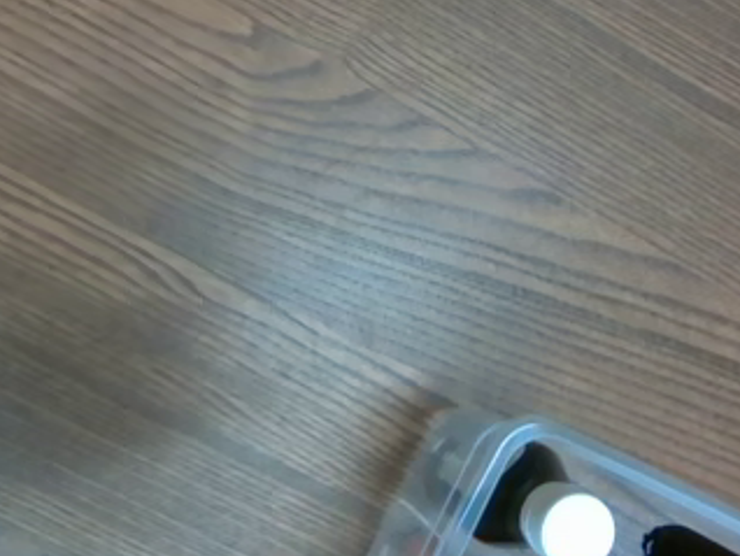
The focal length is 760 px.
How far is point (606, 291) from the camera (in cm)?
40.7
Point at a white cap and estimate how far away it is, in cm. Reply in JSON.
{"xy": [564, 515], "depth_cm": 28.6}
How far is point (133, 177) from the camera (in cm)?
37.2
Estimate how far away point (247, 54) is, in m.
0.378
